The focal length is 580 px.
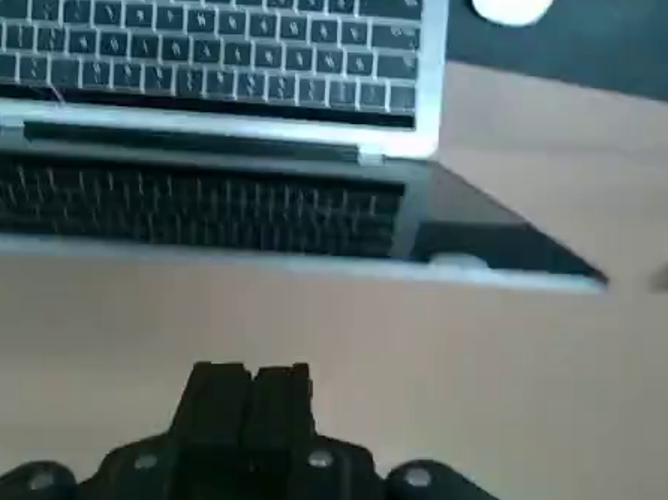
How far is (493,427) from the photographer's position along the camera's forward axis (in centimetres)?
59.3

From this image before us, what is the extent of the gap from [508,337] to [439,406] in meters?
0.096

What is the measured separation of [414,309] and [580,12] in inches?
10.69

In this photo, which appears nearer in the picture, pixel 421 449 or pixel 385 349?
pixel 385 349

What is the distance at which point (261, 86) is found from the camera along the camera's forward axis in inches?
14.30

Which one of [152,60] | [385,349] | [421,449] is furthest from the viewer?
[421,449]

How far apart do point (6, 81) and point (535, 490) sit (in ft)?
2.032

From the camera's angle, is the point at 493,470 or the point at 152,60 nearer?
the point at 152,60

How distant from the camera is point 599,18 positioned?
0.429 m

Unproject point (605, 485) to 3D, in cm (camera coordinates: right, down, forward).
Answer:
(28.0, 24.3, 63.5)

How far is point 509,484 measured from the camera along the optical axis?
62.8 centimetres

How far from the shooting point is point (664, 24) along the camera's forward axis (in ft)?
1.424

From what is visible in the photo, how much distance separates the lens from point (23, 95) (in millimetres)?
353

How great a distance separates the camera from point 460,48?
433 millimetres

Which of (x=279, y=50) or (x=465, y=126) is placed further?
(x=465, y=126)

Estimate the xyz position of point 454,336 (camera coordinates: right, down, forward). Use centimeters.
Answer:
(10.9, 7.8, 54.4)

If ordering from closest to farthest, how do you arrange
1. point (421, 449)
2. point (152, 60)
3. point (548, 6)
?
point (152, 60), point (548, 6), point (421, 449)

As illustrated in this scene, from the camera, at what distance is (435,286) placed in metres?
0.521

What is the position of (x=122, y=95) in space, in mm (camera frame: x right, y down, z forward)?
(-136, -100, 358)

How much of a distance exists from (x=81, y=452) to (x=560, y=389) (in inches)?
18.76

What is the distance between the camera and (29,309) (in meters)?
0.506

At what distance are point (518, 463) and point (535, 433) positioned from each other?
0.134 ft

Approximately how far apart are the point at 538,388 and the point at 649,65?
303 mm
